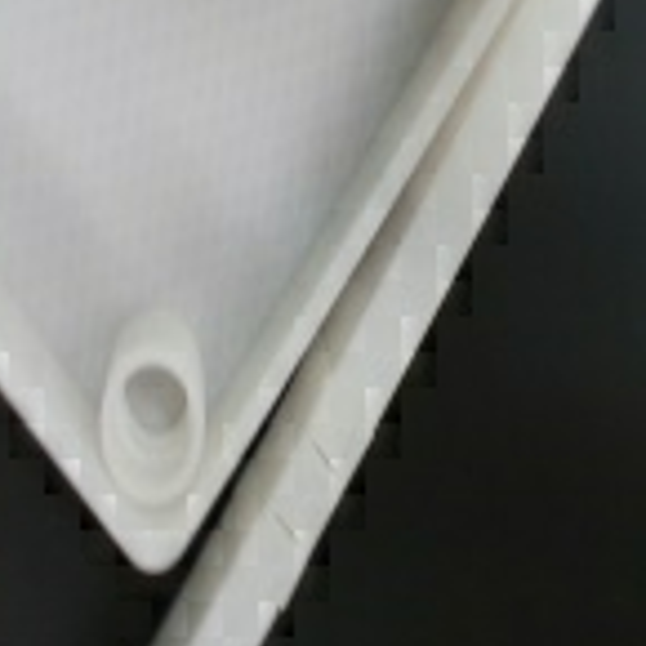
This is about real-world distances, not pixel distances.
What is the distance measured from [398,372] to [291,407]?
0.040 metres

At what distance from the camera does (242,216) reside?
25.8cm

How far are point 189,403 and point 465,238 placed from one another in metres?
0.101

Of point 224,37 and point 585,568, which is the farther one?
point 585,568

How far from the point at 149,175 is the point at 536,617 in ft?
0.648

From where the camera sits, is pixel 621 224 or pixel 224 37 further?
pixel 621 224

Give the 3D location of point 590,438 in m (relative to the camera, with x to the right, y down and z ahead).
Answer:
(0.117, 0.028, 0.301)

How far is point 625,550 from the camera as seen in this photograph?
12.35 inches

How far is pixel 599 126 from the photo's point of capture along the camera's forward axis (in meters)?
0.277

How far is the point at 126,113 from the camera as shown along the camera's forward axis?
0.807 feet

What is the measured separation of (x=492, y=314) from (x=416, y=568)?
2.71 inches

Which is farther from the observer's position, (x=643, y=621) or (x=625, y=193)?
(x=643, y=621)

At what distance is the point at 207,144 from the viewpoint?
0.828ft

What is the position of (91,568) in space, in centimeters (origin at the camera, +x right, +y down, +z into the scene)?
(-8.7, 5.2, 27.1)

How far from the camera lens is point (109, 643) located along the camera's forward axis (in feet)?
0.911

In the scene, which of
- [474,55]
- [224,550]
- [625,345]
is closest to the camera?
[474,55]

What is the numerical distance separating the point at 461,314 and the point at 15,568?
0.581ft

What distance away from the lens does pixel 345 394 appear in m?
0.249

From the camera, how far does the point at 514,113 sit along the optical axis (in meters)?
0.240

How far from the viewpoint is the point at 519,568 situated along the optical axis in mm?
305

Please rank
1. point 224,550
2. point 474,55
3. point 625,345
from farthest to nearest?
point 625,345 → point 224,550 → point 474,55

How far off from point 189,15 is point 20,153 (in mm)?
61

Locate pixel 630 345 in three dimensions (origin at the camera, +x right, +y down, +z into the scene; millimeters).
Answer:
(133, 5, 296)
